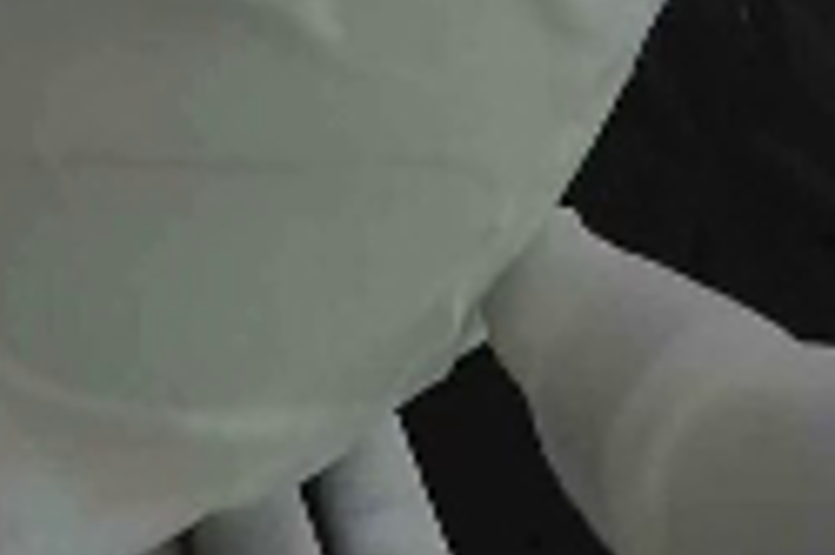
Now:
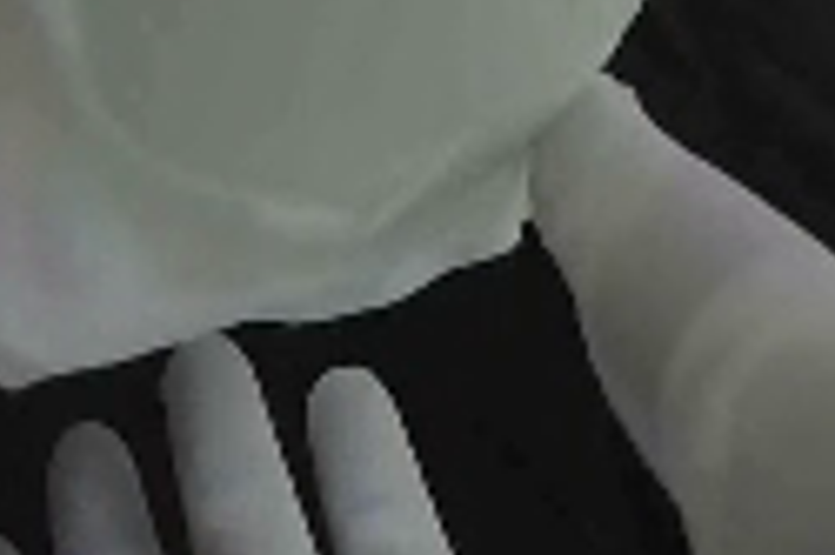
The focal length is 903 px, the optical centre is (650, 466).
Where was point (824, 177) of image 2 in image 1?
[830, 241]
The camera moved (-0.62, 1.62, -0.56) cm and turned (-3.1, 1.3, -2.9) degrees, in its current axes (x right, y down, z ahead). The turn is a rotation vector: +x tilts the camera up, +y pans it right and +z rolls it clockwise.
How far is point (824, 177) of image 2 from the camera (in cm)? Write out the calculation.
In image 1: (830, 241)
Lens distortion: too large to triangulate
Estimated depth ≈ 101.6 cm
